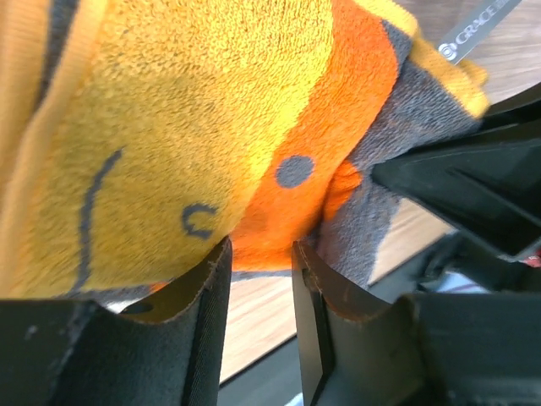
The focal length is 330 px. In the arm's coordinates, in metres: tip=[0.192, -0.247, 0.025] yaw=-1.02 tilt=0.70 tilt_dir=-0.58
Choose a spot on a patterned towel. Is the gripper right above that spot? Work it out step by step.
Patterned towel: pixel (167, 126)
Spot straight below the gripper: (253, 236)
Gap right in the picture ≈ -0.033 m
Gap up in the picture ≈ 0.063 m
Picture right, in the arm's axes = (cos(yaw), sin(yaw)) = (cos(-1.02), sin(-1.02)) = (0.523, -0.852)
Picture up, in the arm's axes = (-sin(yaw), cos(yaw)) = (0.852, 0.523)
Move = gap right × picture right + gap up × picture up = -0.033 × (0.523, -0.852) + 0.063 × (0.852, 0.523) = (0.036, 0.061) m
New position = tip + move = (0.192, -0.247) + (0.036, 0.061) = (0.228, -0.186) m
Distance to move = √(0.036² + 0.061²) = 0.071 m
Lined up (within 0.02 m)? 0.071 ≥ 0.02, so no
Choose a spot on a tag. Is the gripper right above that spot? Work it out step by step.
Tag: pixel (467, 34)
Spot straight below the gripper: (253, 236)
Gap right in the picture ≈ 0.093 m
Gap up in the picture ≈ 0.081 m
Picture right, in the arm's axes = (cos(yaw), sin(yaw)) = (cos(-1.02), sin(-1.02)) = (0.523, -0.852)
Picture up, in the arm's axes = (-sin(yaw), cos(yaw)) = (0.852, 0.523)
Move = gap right × picture right + gap up × picture up = 0.093 × (0.523, -0.852) + 0.081 × (0.852, 0.523) = (0.118, -0.037) m
New position = tip + move = (0.192, -0.247) + (0.118, -0.037) = (0.310, -0.284) m
Distance to move = √(0.118² + (-0.037)²) = 0.124 m
Lined up (within 0.02 m)? 0.124 ≥ 0.02, so no
